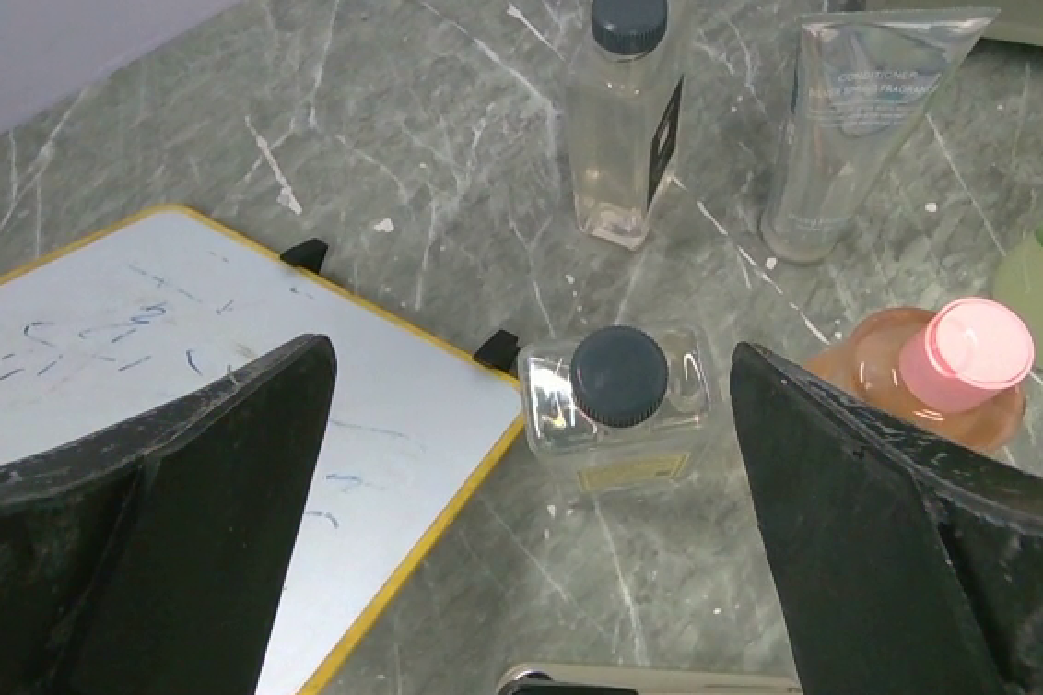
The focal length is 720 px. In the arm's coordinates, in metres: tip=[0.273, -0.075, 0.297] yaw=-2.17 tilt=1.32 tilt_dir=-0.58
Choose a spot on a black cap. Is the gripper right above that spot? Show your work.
Black cap: at (618, 364)
Going straight down, the gripper lands at: (600, 522)
Gap right in the picture ≈ 0.014 m
Gap up in the picture ≈ 0.034 m
Picture right, in the arm's axes = (cos(yaw), sin(yaw)) = (cos(-2.17), sin(-2.17)) = (-0.564, -0.826)
Picture up, in the arm's axes = (-sin(yaw), cos(yaw)) = (0.826, -0.564)
Move = gap right * picture right + gap up * picture up = 0.014 * (-0.564, -0.826) + 0.034 * (0.826, -0.564) = (0.020, -0.031) m
New position = tip + move = (0.273, -0.075) + (0.020, -0.031) = (0.293, -0.106) m
Length of the move = sqrt(0.020^2 + (-0.031)^2) = 0.037 m
Lined up (within 0.02 m)? 0.037 >= 0.02, so no
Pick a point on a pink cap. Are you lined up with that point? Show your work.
Pink cap: at (970, 354)
Going straight down, the gripper lands at: (600, 522)
Gap right in the picture ≈ 0.125 m
Gap up in the picture ≈ 0.026 m
Picture right, in the arm's axes = (cos(yaw), sin(yaw)) = (cos(-2.17), sin(-2.17)) = (-0.564, -0.826)
Picture up, in the arm's axes = (-sin(yaw), cos(yaw)) = (0.826, -0.564)
Move = gap right * picture right + gap up * picture up = 0.125 * (-0.564, -0.826) + 0.026 * (0.826, -0.564) = (-0.049, -0.118) m
New position = tip + move = (0.273, -0.075) + (-0.049, -0.118) = (0.224, -0.193) m
Length of the move = sqrt((-0.049)^2 + (-0.118)^2) = 0.128 m
Lined up (within 0.02 m)? 0.128 >= 0.02, so no
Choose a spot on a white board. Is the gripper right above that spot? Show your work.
White board: at (129, 321)
Going straight down, the gripper lands at: (600, 522)
Gap right in the picture ≈ -0.256 m
Gap up in the picture ≈ 0.099 m
Picture right, in the arm's axes = (cos(yaw), sin(yaw)) = (cos(-2.17), sin(-2.17)) = (-0.564, -0.826)
Picture up, in the arm's axes = (-sin(yaw), cos(yaw)) = (0.826, -0.564)
Move = gap right * picture right + gap up * picture up = -0.256 * (-0.564, -0.826) + 0.099 * (0.826, -0.564) = (0.226, 0.156) m
New position = tip + move = (0.273, -0.075) + (0.226, 0.156) = (0.499, 0.081) m
Length of the move = sqrt(0.226^2 + 0.156^2) = 0.275 m
Lined up (within 0.02 m)? 0.275 >= 0.02, so no
